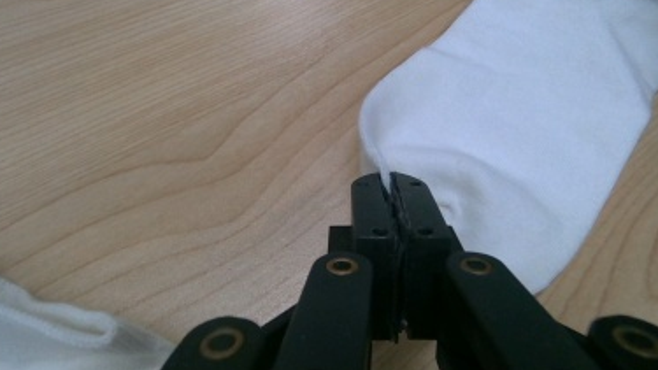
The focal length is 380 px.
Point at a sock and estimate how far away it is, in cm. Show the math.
Location: (507, 116)
Edges: (442, 36), (627, 157)
Span in the image = √((627 - 442)² + (157 - 36)²) = 221 px
Actual span ≈ 7.6 cm
Distance from the camera = focal length · actual span / span in the image = 380 · 7.6 / 221 = 13.1 cm
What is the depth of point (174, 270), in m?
0.11
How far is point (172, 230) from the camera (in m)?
0.11
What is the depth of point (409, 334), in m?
0.08
